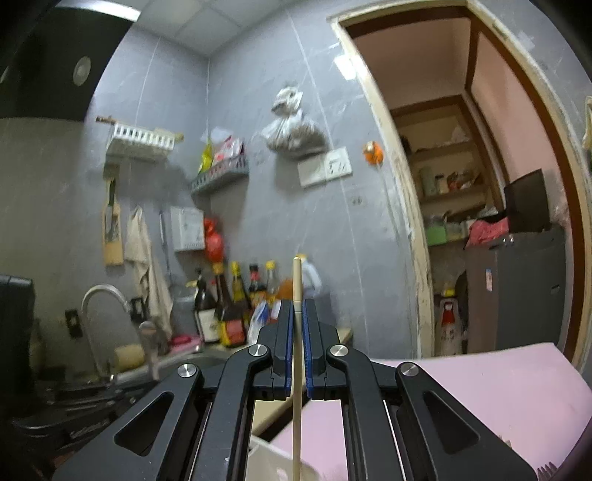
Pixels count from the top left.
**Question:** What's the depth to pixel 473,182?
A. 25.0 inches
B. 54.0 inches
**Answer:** B. 54.0 inches

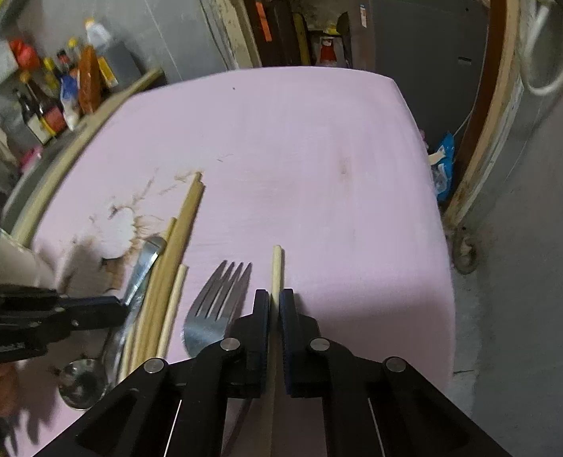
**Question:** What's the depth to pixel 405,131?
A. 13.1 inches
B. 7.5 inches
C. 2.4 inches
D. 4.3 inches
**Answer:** B. 7.5 inches

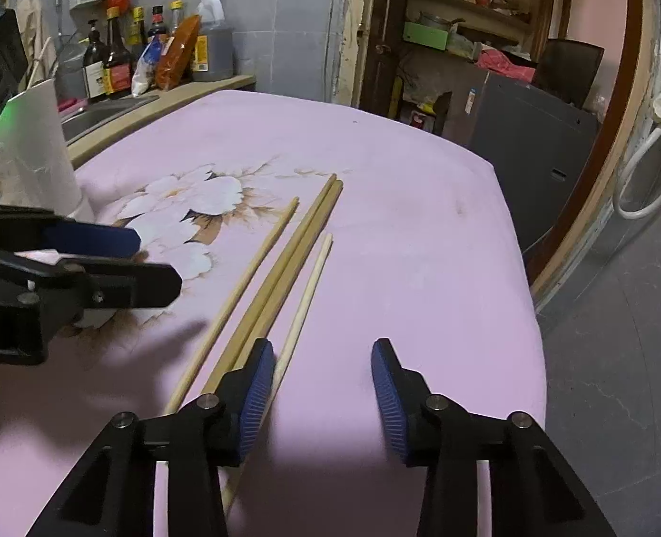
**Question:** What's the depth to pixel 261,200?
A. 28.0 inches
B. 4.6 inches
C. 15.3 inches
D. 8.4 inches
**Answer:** D. 8.4 inches

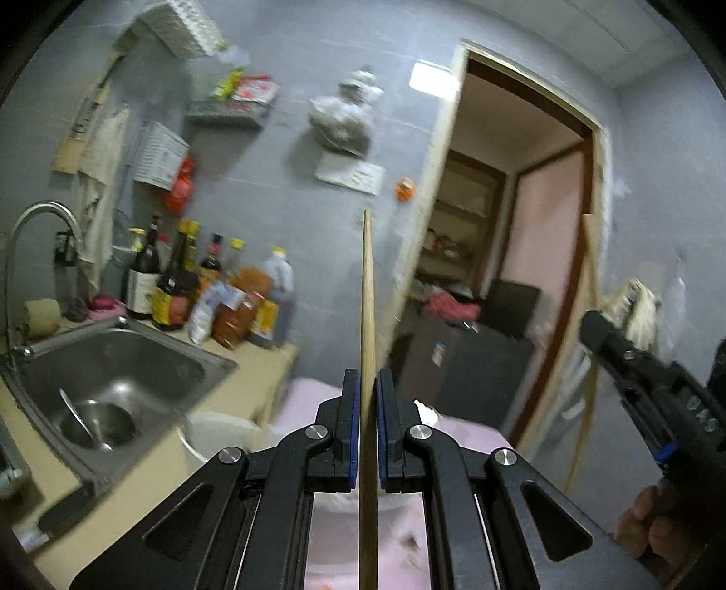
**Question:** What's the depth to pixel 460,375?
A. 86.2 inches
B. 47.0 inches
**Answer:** B. 47.0 inches

